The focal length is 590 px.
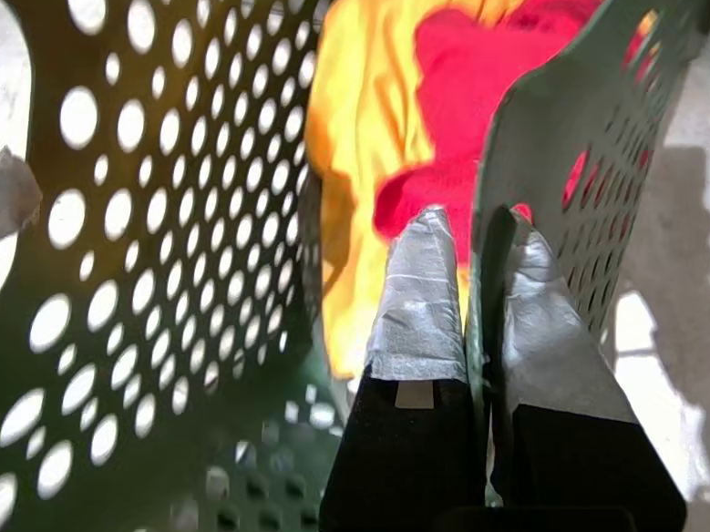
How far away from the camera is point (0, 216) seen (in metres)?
0.176

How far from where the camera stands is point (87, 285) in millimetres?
199

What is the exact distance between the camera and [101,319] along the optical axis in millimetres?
205

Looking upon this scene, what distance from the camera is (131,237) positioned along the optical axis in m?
0.213

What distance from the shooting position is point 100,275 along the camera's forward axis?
0.203m

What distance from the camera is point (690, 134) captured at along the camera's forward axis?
0.674 meters

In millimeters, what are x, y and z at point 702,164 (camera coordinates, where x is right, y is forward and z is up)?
(423, 667, 123)

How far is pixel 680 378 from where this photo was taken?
26.55 inches

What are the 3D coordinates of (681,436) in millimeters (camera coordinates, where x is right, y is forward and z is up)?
(395, 674, -207)

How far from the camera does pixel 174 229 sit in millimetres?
233

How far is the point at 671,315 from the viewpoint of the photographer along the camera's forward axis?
26.75 inches
